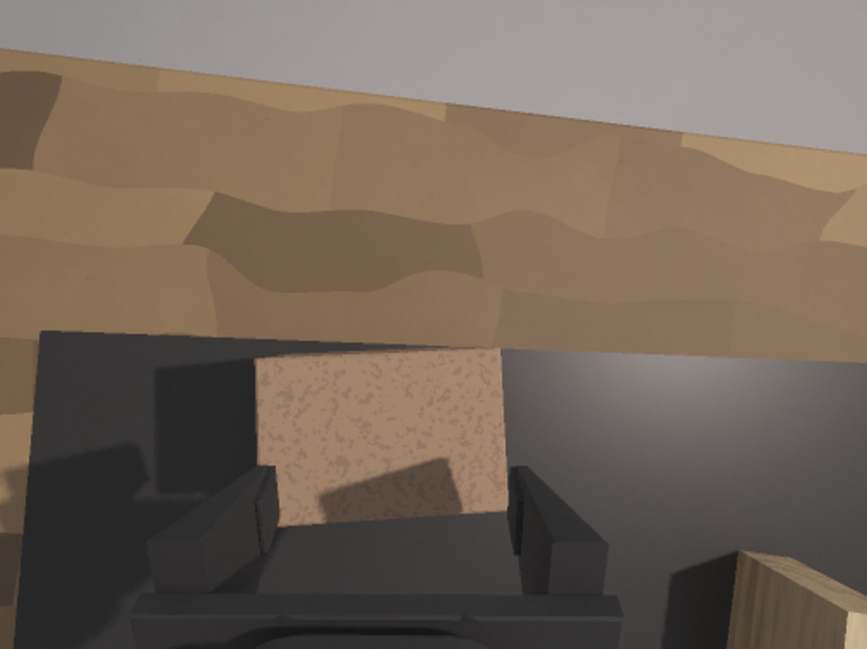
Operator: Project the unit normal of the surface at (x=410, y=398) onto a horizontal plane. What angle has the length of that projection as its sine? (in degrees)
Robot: 0 deg
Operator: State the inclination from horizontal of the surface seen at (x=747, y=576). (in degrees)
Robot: 90 deg
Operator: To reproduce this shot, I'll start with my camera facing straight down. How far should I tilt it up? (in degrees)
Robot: 6 deg
